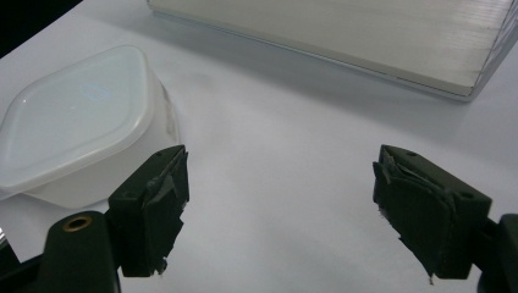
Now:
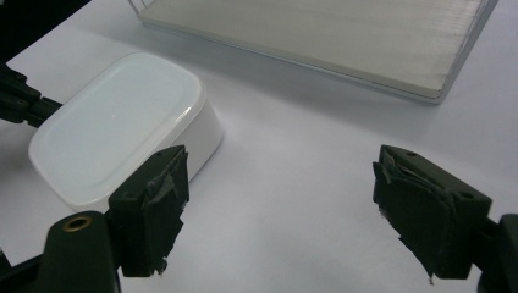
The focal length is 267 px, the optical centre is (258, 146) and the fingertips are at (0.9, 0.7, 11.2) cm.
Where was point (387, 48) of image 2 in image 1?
[414, 41]
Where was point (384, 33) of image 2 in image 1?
[409, 26]
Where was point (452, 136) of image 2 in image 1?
[484, 135]
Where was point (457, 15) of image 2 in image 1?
[490, 7]
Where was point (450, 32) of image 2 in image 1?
[482, 26]
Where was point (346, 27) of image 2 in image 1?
[368, 19]
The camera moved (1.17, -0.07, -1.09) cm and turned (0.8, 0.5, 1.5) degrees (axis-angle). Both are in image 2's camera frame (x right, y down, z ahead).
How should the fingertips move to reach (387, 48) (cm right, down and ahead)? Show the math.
Match in image 1: (414, 41)
Lens distortion: small
Corrected for the turn = (414, 41) rotated by (-0.8, -0.5, -1.5) degrees = (407, 42)
Disparity in x = 407 - 387 = 20 px
Pixels from centre = 407 - 258 = 149 px
Depth = (focal length · move right - pixels from centre · move ahead) / disparity = (267 · 1.17 - 149 · (-1.09)) / 20 = (312.39 - (-162.41)) / 20 = 474.8 / 20 = 23.7 cm
Right of the camera ≈ 11.6 cm
Down from the camera ≈ -8.8 cm
From the fingertips = (right, down, depth) - fingertips = (11.6, -8.8, 23.7) - (0.9, 0.7, 11.2) = (10.7, -9.5, 12.5) cm
If I closed now, would that point be between the fingertips? no
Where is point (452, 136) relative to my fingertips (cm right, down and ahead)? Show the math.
Match in image 1: (484, 135)
Lens distortion: small
Corrected for the turn = (484, 135) rotated by (-0.8, -0.5, -1.5) degrees = (480, 133)
Disparity in x = 480 - 452 = 28 px
Pixels from centre = 480 - 258 = 222 px
Depth = (focal length · move right - pixels from centre · move ahead) / disparity = (267 · 1.17 - 222 · (-1.09)) / 28 = (312.39 - (-241.98)) / 28 = 554.37 / 28 = 19.8 cm
Right of the camera ≈ 14.6 cm
Down from the camera ≈ -0.8 cm
From the fingertips = (right, down, depth) - fingertips = (14.6, -0.8, 19.8) - (0.9, 0.7, 11.2) = (13.7, -1.5, 8.6) cm
If I closed now, would that point be between the fingertips? no
